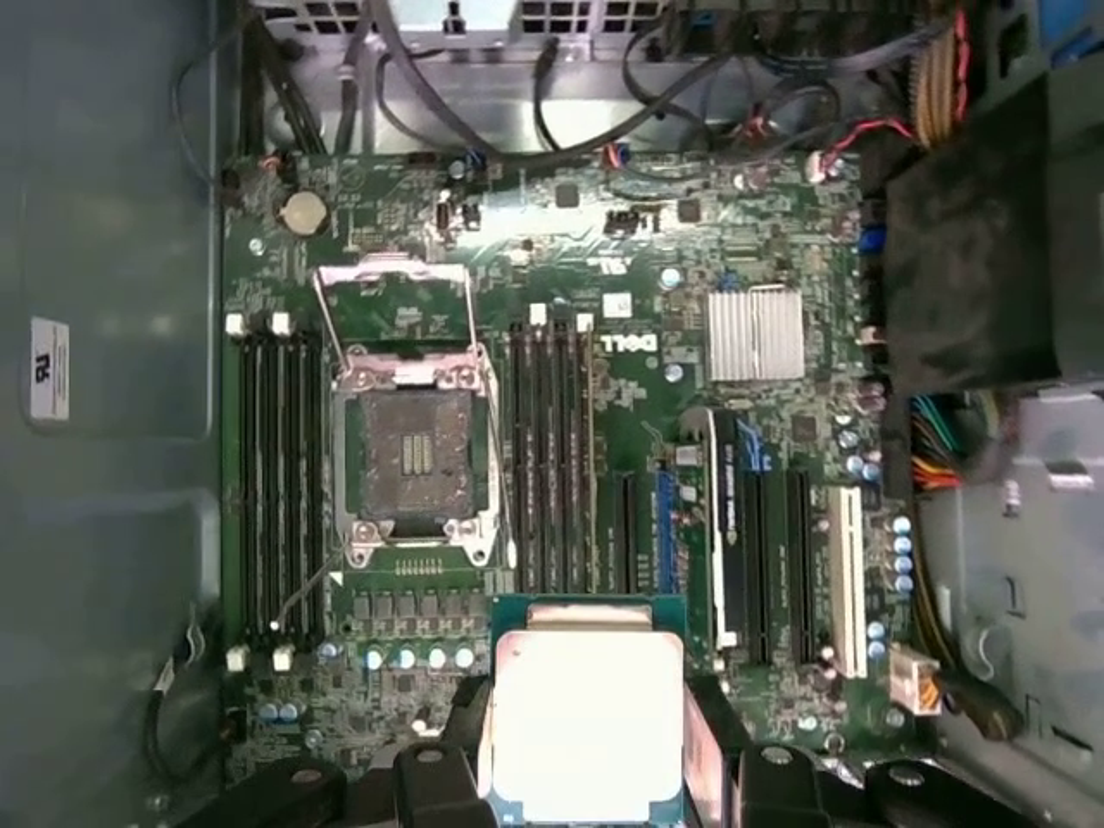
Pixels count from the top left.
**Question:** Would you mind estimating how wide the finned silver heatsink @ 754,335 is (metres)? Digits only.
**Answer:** 0.045

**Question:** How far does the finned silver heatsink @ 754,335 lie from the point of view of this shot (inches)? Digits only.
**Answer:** 12.5

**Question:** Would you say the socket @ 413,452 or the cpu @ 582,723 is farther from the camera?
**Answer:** socket

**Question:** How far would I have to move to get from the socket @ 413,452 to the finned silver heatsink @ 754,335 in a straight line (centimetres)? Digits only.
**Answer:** 16.7

